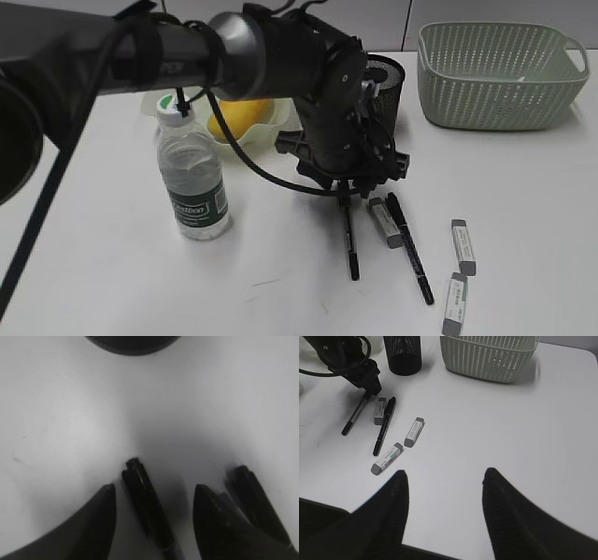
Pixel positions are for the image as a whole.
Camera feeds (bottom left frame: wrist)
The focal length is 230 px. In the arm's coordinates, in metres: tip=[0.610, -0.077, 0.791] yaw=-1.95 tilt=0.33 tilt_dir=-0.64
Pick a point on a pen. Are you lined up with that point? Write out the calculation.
Pen: at (148, 513)
Where the gripper would land: (152, 500)
Gap right in the image ≈ -0.002 m
Gap up in the image ≈ -0.007 m
Image right, in the arm's axes = (cos(yaw), sin(yaw)) = (cos(-1.95), sin(-1.95)) = (-0.370, -0.929)
Image up, in the arm's axes = (-sin(yaw), cos(yaw)) = (0.929, -0.370)
Move = gap right × image right + gap up × image up = -0.002 × (-0.370, -0.929) + (-0.007) × (0.929, -0.370) = (-0.006, 0.004) m
New position = tip + move = (0.610, -0.077) + (-0.006, 0.004) = (0.604, -0.073) m
Distance to move = √((-0.006)² + 0.004²) = 0.007 m
Lined up (within 0.02 m)? 0.007 < 0.02, so yes
